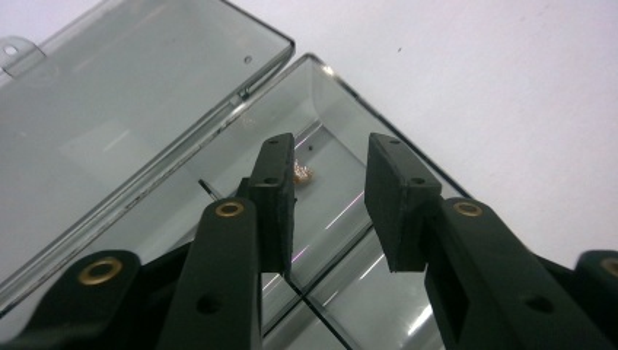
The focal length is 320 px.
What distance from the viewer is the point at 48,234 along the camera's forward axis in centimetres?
14.5

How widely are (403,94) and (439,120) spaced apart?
23 mm

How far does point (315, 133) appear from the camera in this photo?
0.155 meters

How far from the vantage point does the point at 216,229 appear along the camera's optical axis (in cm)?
7.0

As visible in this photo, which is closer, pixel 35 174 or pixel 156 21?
pixel 35 174

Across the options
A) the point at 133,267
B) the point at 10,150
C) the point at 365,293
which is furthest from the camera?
the point at 10,150

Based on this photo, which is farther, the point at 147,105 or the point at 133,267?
the point at 147,105

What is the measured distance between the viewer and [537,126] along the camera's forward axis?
156 millimetres

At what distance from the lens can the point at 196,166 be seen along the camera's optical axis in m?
0.146

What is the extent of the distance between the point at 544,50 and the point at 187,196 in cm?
19.8

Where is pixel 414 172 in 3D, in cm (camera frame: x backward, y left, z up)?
(-8.3, -2.8, 0.1)

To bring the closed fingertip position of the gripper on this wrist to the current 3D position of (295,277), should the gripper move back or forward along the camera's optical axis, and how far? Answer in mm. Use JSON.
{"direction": "forward", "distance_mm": 26}

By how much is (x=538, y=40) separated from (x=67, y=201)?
25.4cm

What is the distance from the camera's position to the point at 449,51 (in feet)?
0.553

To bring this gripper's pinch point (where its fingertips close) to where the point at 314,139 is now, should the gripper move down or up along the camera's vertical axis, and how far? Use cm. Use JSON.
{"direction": "up", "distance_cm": 1.9}

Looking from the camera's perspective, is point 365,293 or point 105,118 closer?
point 365,293

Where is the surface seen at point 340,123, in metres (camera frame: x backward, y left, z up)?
(-0.143, -0.014, 0.023)

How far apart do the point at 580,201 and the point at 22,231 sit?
0.260 metres

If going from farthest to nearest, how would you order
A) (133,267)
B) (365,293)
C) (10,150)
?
(10,150)
(365,293)
(133,267)

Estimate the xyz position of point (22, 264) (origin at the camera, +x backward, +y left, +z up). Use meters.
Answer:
(-0.141, 0.129, -0.040)

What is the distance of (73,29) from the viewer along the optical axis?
0.174 m

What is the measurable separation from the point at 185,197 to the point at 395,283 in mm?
101

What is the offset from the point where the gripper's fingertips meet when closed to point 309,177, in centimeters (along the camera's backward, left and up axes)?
(-3.8, 1.0, 0.1)

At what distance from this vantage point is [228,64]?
16.8cm

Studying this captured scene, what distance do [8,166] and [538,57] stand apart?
0.276m

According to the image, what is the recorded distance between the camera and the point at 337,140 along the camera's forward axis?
15.4cm

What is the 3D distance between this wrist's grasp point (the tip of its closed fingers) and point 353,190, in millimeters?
38
